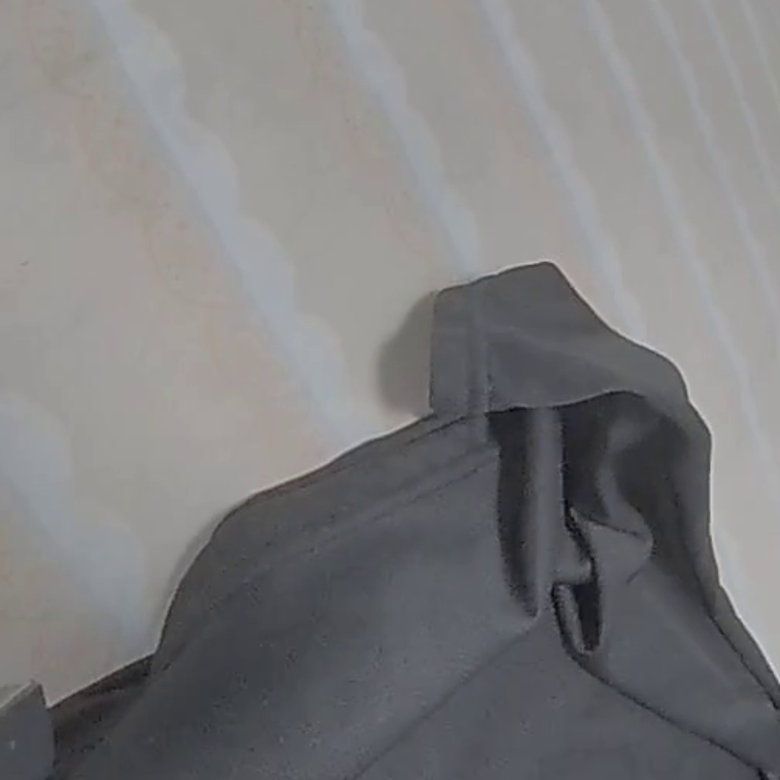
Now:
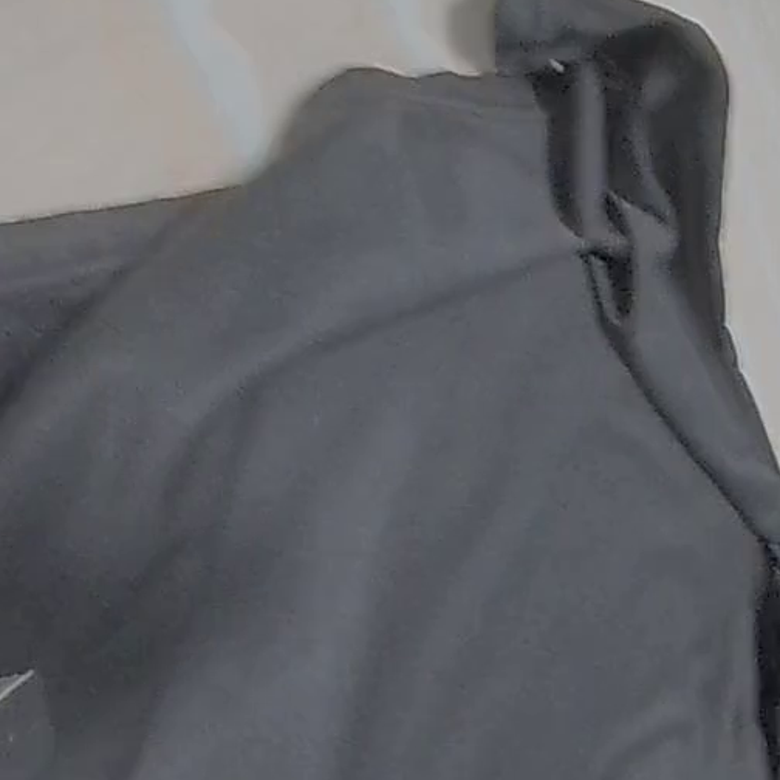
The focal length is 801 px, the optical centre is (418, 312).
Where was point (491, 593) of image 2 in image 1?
out of view
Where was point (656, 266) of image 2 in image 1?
[631, 577]
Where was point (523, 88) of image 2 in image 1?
[471, 431]
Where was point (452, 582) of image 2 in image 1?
out of view
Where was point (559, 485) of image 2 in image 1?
out of view
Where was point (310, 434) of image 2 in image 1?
out of view
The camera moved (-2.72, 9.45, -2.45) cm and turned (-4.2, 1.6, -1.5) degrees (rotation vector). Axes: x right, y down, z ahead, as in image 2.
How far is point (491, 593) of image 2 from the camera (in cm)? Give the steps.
In image 1: out of view, so can't triangulate
Depth ≈ 24.3 cm
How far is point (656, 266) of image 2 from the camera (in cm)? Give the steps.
In image 1: (631, 577)
Lens distortion: too large to triangulate
Depth ≈ 30.4 cm
